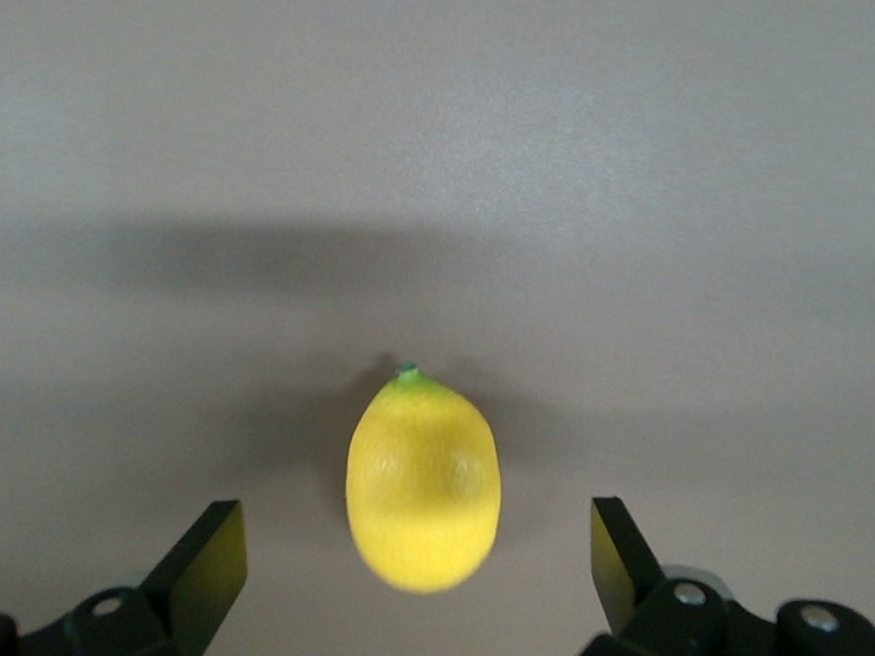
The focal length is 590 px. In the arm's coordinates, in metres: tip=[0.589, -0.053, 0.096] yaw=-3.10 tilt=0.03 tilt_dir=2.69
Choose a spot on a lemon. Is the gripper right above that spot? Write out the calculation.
Lemon: at (424, 481)
Where the gripper would land: (422, 448)
Gap right in the image ≈ 0.001 m
Gap up in the image ≈ -0.010 m
Image right, in the arm's axes = (cos(yaw), sin(yaw)) = (cos(-3.10), sin(-3.10)) = (-0.999, -0.042)
Image up, in the arm's axes = (-sin(yaw), cos(yaw)) = (0.042, -0.999)
Move = gap right · image right + gap up · image up = 0.001 · (-0.999, -0.042) + (-0.010) · (0.042, -0.999) = (-0.001, 0.010) m
New position = tip + move = (0.589, -0.053) + (-0.001, 0.010) = (0.588, -0.043) m
Length of the move = √((-0.001)² + 0.010²) = 0.010 m
Lined up (within 0.02 m)? 0.010 < 0.02, so yes
